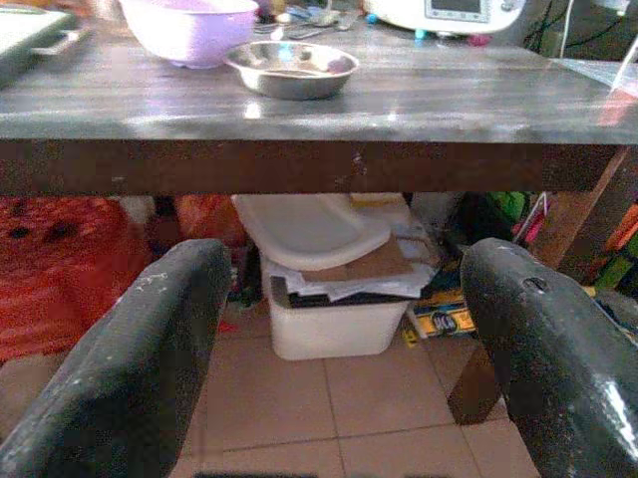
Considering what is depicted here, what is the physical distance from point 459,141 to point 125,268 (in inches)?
20.27

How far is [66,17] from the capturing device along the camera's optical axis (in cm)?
52.6

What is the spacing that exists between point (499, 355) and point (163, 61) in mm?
488

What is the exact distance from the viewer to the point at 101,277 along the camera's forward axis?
569mm

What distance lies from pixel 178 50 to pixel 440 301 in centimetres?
81.6

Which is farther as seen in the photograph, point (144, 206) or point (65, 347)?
point (144, 206)

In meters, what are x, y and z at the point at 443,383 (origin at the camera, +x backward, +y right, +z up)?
(-0.997, 0.293, -0.345)

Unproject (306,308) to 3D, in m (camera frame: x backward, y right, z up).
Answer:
(-0.875, -0.037, -0.139)

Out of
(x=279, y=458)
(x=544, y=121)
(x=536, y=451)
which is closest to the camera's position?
(x=536, y=451)

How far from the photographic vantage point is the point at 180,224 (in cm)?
96.5

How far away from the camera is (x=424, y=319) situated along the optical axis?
3.235 feet

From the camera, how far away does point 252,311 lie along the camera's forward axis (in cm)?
111.5

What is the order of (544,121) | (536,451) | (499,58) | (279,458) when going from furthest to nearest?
(279,458), (499,58), (544,121), (536,451)

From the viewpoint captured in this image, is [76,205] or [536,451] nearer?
[536,451]

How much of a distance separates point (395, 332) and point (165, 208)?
67.3cm

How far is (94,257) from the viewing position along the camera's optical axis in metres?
0.56

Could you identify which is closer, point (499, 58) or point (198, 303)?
point (198, 303)

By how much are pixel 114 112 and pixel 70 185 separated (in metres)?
0.08

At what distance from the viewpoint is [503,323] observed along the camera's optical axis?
8.1 cm

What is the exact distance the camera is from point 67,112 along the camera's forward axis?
33.2cm

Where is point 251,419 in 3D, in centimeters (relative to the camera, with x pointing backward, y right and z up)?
(-88.4, -15.8, -38.4)

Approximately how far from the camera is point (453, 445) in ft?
2.89

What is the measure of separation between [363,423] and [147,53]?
0.81m
